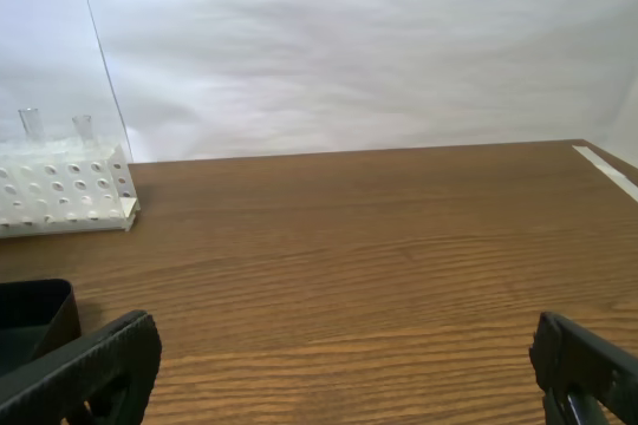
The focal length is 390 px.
How far must the jaws travel forward to reach the level of the white perforated plastic rack seen at (47, 187)?
Around 0.261 m to go.
What direction, left or right, puts the gripper in line with the white perforated plastic rack seen at (47, 187)?
Left!
